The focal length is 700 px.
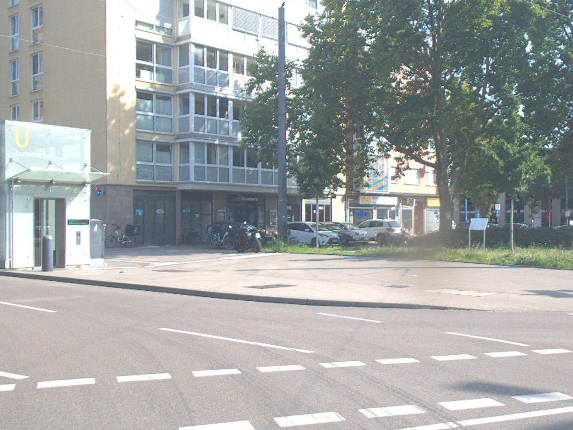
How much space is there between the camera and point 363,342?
756 cm

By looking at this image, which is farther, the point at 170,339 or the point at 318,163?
the point at 318,163

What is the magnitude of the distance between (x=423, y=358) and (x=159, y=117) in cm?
3642

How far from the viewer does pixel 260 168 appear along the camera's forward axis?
44715mm

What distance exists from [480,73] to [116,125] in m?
19.7

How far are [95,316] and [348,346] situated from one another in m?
3.94

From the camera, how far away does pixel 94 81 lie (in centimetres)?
3926

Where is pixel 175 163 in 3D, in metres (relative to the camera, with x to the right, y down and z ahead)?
(-6.46, -2.87, 41.70)

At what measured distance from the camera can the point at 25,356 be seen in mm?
6848

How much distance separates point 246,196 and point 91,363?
4079cm

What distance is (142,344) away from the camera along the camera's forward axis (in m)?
7.41

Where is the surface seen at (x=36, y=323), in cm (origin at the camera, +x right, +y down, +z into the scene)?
(-315, 131, 911)

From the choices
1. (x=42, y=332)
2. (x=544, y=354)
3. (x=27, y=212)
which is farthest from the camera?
(x=27, y=212)

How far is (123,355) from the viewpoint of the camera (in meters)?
6.79

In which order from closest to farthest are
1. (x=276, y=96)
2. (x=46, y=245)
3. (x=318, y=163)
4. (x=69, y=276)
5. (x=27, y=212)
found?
(x=69, y=276), (x=46, y=245), (x=27, y=212), (x=318, y=163), (x=276, y=96)

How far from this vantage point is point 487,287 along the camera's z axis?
14.0 metres

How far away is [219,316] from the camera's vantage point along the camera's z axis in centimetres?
967

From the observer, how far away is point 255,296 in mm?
12380

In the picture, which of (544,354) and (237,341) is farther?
(237,341)

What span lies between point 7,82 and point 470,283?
40242mm

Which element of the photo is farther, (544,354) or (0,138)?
(0,138)

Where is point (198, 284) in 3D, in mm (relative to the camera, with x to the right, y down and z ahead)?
(-1815, 1388, 14725)

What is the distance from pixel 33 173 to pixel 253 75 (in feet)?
57.8
